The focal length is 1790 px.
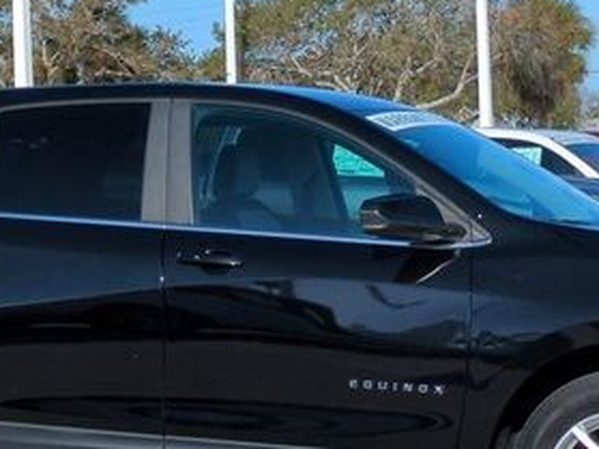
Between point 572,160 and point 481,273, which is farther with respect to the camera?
point 572,160

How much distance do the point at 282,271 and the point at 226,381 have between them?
18.8 inches

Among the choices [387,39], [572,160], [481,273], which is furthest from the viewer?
[387,39]

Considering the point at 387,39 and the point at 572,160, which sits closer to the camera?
the point at 572,160

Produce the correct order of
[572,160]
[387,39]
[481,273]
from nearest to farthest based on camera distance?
[481,273]
[572,160]
[387,39]

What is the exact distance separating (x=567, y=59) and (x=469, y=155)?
5062 cm

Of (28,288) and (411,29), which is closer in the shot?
(28,288)

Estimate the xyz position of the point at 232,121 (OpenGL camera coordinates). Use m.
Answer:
(-0.27, 0.41, -7.20)

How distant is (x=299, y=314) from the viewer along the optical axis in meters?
6.75

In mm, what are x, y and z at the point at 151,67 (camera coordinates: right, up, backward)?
(-3914, 4139, -47580)

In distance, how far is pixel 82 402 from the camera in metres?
7.09

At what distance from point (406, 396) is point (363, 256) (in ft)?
1.81

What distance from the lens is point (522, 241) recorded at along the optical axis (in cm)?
661

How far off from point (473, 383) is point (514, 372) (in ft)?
0.52

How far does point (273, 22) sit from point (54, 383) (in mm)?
46833

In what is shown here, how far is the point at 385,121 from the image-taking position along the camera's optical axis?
7.20 metres

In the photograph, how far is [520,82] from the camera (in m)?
55.7

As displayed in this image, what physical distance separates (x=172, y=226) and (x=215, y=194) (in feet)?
0.71

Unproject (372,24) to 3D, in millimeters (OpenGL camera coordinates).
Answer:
(2159, 5900, -53212)

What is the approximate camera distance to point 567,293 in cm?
647

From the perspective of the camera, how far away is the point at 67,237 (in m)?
7.17

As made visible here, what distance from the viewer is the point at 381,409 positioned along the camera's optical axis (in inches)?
262

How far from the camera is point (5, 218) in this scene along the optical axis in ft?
24.0
